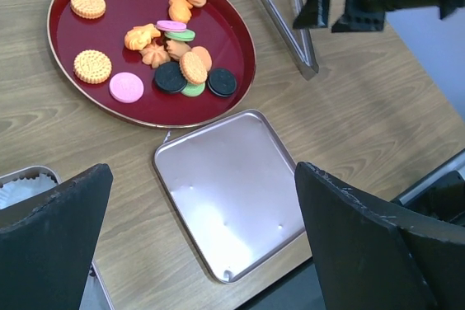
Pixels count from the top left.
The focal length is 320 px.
you're the gripper. is the plain orange cookie at x=194, y=72 less than 20 in from your fingertips? True or false? True
Compute the depth of the pink cookie at x=126, y=86 in camera coordinates. 16.7 in
Checking alignment with the pink cookie at x=126, y=86: does the arm go left or right? Left
